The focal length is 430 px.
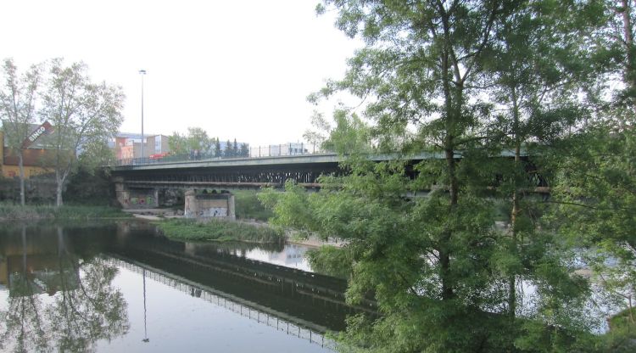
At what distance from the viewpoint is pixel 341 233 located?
798cm

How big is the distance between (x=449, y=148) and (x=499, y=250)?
7.67 ft

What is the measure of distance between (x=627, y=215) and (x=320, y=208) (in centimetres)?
642

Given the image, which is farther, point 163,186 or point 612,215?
point 163,186

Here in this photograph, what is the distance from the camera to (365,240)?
8.07 metres

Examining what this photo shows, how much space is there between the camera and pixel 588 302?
353 inches

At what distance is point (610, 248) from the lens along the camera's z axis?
418 inches

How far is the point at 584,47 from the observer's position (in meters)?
10.0

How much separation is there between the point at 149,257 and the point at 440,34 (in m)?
30.1

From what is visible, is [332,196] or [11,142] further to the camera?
[11,142]

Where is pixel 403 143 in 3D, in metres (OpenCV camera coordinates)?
(2.00, -0.77, 10.08)

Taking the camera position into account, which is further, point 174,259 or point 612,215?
point 174,259

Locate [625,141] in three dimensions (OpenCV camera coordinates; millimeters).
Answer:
(7125, -816, 9961)

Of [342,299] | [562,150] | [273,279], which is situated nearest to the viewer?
[562,150]

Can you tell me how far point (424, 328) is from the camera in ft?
27.9

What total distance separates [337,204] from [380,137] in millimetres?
2295

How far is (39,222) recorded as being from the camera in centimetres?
4959

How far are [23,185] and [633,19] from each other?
62175mm

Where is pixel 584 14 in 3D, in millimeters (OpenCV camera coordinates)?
(5430, -3289, 8750)

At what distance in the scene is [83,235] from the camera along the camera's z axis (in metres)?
42.4

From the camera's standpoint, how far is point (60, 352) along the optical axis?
48.7 ft

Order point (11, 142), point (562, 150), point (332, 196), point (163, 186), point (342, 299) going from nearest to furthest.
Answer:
1. point (562, 150)
2. point (332, 196)
3. point (342, 299)
4. point (11, 142)
5. point (163, 186)

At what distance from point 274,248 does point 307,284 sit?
12832mm
